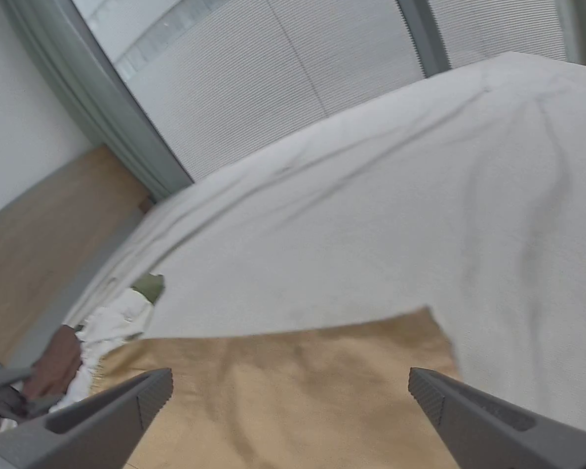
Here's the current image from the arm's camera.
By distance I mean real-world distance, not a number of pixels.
**Question:** Compute the norm of the vector from point column 339, row 334 to point column 258, row 271.
**Answer:** 19.0 cm

**Question:** What's the camera depth reading for point column 436, row 156?
**Answer:** 40.5 cm

**Question:** Could you estimate how far point column 274, row 415 is from the camera?
**Answer:** 21.0 cm

**Question:** Point column 258, row 271 is how far from the camera?
**Answer:** 39.9 cm

**Question:** In this picture, how far from the camera is point column 481, row 339?
**Answer:** 16.9 cm

**Question:** Report the depth value at point column 339, row 334.
**Answer:** 24.4 cm

**Question:** Camera-to-point column 239, row 242 range?
**Answer:** 50.6 cm

